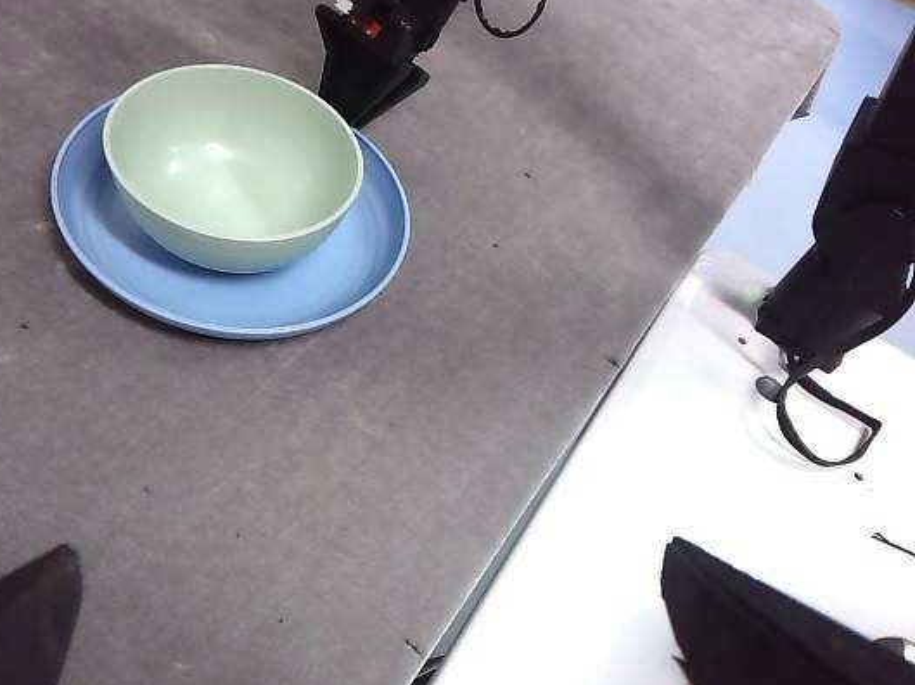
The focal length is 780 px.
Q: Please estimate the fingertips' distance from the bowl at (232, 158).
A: 400 mm
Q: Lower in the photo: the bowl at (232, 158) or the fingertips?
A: the fingertips
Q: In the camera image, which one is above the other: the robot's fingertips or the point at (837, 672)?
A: the robot's fingertips
